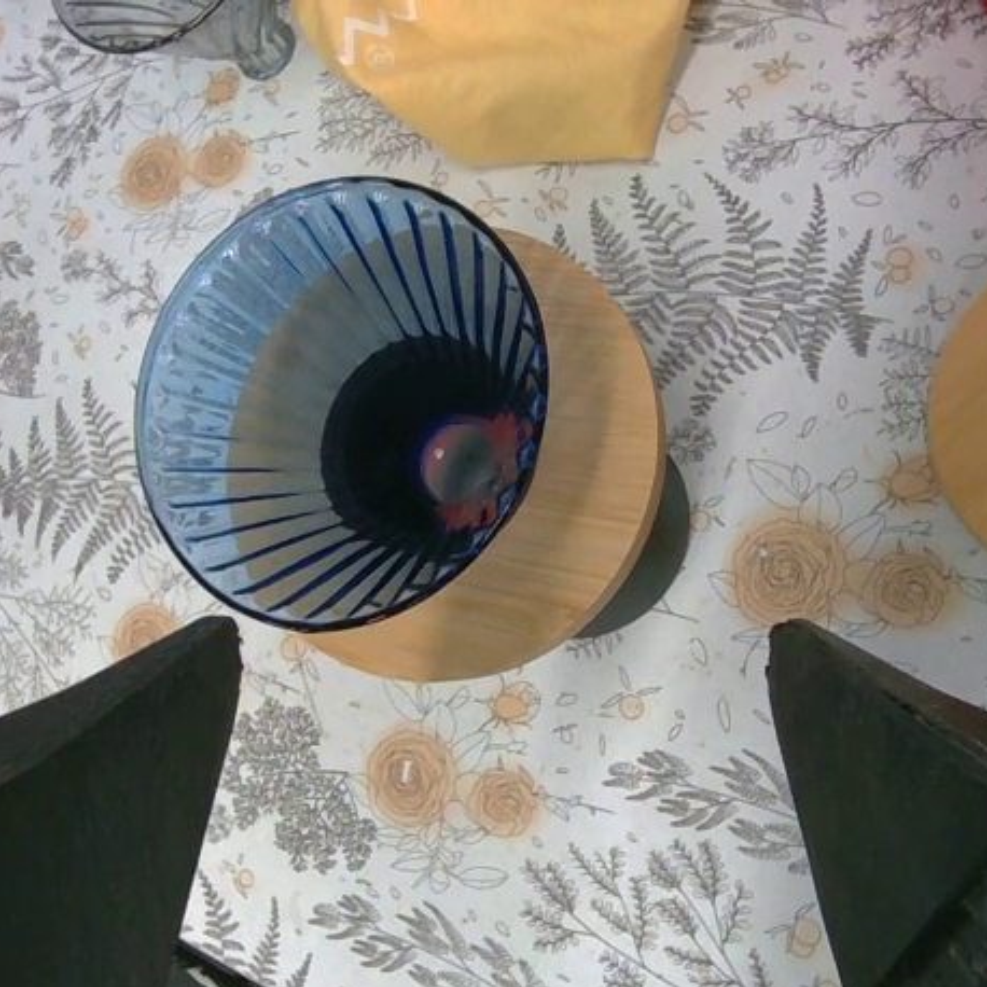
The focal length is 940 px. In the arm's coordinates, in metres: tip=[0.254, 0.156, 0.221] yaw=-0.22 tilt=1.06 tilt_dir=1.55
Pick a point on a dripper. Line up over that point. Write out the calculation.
Dripper: pixel (464, 324)
Going straight down, the gripper lands at: (703, 658)
Error right in the picture ~ -0.031 m
Error up in the picture ~ 0.077 m
Picture right, in the arm's axes = (cos(yaw), sin(yaw)) = (cos(-0.22), sin(-0.22)) = (0.976, -0.218)
Picture up, in the arm's axes = (-sin(yaw), cos(yaw)) = (0.218, 0.976)
Move = error right * picture right + error up * picture up = -0.031 * (0.976, -0.218) + 0.077 * (0.218, 0.976) = (-0.013, 0.082) m
Goal = tip + move = (0.254, 0.156) + (-0.013, 0.082) = (0.241, 0.238) m
Length of the move = sqrt((-0.013)**2 + 0.082**2) = 0.083 m
Already lined up (within 0.02 m)? 0.083 >= 0.02, so no
